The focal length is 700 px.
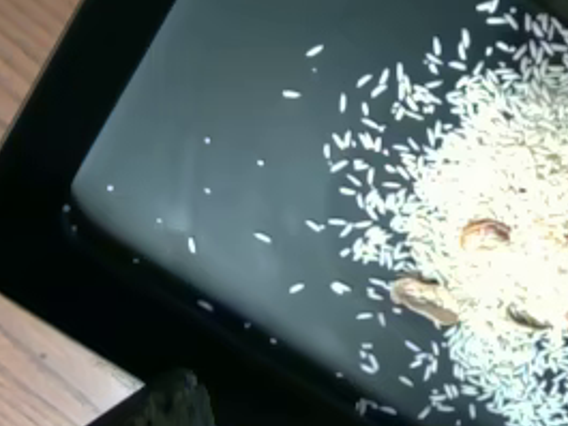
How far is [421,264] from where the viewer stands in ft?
0.84

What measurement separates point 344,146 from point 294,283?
56 millimetres

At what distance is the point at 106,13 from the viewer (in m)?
0.23

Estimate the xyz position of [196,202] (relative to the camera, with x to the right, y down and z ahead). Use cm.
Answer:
(-3.1, -0.4, 27.3)

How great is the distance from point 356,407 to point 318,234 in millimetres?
71

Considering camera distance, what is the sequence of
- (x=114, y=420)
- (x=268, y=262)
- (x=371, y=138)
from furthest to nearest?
(x=268, y=262) → (x=371, y=138) → (x=114, y=420)

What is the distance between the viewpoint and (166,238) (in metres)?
0.28

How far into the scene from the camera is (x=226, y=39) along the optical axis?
0.26 metres

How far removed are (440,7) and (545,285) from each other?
109 millimetres

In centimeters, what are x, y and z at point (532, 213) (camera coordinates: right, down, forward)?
(9.0, 0.0, 24.2)

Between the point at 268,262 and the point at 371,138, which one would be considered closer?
the point at 371,138

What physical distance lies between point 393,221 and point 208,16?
100 mm

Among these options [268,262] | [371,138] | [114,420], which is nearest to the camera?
[114,420]

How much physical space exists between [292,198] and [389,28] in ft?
0.23

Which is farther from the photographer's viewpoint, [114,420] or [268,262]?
[268,262]

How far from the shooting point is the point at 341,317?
0.27 m

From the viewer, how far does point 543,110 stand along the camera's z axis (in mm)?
235

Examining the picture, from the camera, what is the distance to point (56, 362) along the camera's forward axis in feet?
1.00

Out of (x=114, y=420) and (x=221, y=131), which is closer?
(x=114, y=420)

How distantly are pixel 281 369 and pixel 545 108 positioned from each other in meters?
0.14

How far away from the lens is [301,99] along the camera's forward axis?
10.04 inches

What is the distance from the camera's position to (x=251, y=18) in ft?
0.83

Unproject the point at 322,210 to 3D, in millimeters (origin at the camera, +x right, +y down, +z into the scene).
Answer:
(15, -1, 262)
